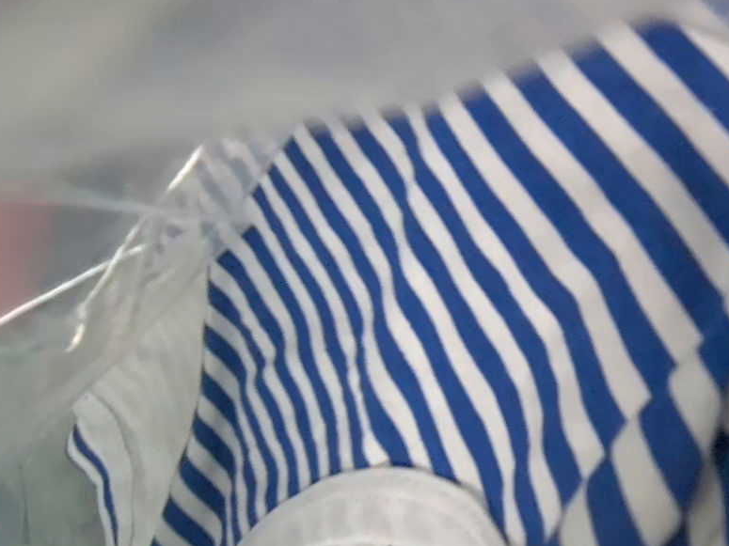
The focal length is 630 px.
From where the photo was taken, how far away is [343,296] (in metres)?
0.141

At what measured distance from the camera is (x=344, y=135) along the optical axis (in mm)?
148

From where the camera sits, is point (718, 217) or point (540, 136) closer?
point (718, 217)

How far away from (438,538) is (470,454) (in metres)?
0.015

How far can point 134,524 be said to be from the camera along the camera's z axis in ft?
0.612

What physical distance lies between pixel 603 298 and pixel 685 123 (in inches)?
1.02

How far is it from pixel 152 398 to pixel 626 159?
15.2 cm

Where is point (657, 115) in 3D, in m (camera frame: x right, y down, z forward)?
(0.043, -0.022, 0.088)

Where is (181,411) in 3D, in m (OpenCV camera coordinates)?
(-0.047, 0.036, 0.188)

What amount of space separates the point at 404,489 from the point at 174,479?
0.296ft

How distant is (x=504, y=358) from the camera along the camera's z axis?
0.345 ft

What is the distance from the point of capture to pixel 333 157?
14.9 centimetres

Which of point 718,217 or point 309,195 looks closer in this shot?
point 718,217

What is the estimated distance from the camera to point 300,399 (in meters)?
0.147

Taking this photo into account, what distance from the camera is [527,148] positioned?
105mm

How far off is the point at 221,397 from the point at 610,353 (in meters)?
0.117

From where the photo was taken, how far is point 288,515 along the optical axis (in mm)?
134

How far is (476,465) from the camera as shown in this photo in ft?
0.350

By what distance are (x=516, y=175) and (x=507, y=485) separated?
4.9 centimetres

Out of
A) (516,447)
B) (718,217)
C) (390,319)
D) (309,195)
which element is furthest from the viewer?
(309,195)

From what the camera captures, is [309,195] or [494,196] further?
[309,195]

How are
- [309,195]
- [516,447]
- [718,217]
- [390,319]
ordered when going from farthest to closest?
[309,195] → [390,319] → [516,447] → [718,217]

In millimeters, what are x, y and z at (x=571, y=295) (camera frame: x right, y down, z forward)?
(33, 3, 95)
